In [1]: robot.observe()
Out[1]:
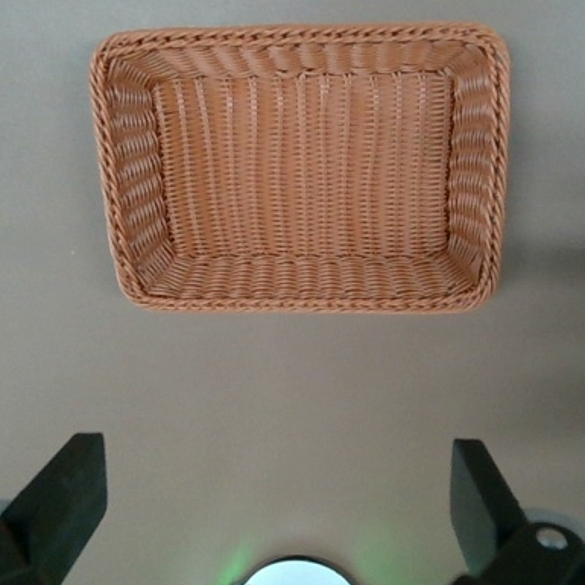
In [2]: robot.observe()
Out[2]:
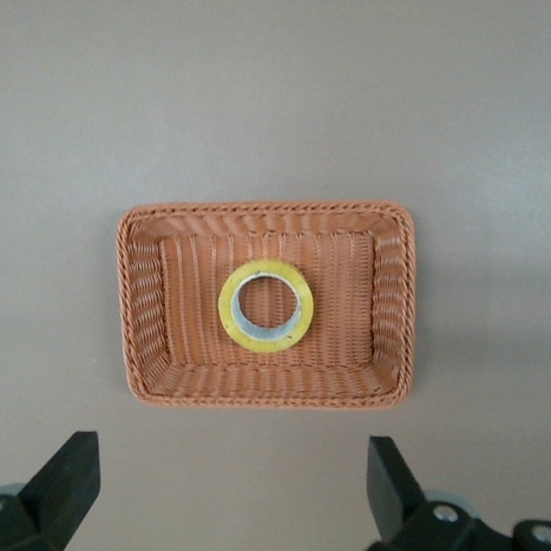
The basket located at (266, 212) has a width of ten inches.
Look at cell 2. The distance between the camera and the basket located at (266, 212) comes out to twenty-one inches.
